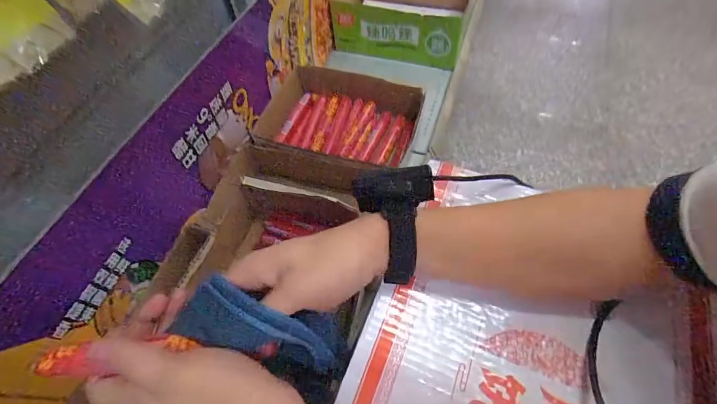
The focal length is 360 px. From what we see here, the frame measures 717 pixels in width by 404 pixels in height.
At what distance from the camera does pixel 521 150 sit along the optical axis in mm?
1133

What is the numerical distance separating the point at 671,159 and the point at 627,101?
0.802ft

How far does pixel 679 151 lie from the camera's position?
124.2 cm

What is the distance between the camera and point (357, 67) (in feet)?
3.761

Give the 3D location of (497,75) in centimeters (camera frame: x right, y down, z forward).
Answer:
(55.0, -50.3, 144.3)

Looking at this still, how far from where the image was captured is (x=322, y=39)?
1.041 meters

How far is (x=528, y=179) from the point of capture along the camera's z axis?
3.674ft

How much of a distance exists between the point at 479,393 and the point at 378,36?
96.4cm

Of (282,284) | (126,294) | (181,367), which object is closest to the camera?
(181,367)

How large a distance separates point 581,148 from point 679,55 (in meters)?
0.632

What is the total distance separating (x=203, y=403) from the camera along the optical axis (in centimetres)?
20.1

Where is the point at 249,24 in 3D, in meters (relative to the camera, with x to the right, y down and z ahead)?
(-0.209, -0.339, 0.696)

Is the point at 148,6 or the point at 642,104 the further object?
the point at 642,104

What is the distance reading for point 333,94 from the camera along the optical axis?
0.910m

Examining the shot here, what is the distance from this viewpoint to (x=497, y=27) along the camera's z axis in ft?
4.784

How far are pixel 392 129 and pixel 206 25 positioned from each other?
456 millimetres

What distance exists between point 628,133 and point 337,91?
3.409 feet

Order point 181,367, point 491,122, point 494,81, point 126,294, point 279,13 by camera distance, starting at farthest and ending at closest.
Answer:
point 494,81
point 491,122
point 279,13
point 126,294
point 181,367

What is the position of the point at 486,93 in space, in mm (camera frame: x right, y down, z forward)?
(501, -422, 1420)

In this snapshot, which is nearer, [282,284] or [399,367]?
[282,284]

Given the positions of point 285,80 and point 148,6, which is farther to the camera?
point 285,80

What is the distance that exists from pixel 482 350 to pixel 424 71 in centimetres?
93.3

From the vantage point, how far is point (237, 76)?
2.390 ft
